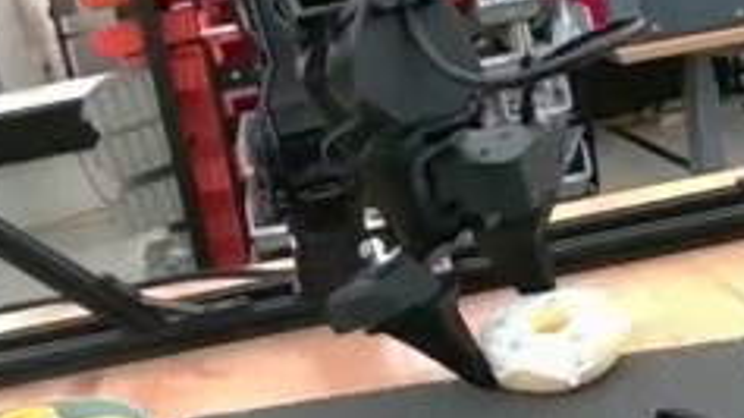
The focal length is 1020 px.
**Question:** Verify: width of the donut near (547, 344) > 7 in?
**Answer:** No.

**Question:** what is distance of the donut near (547, 344) to the camera
Reply in plain English.
**Answer:** Measured from the camera, the donut near (547, 344) is 22.5 in away.

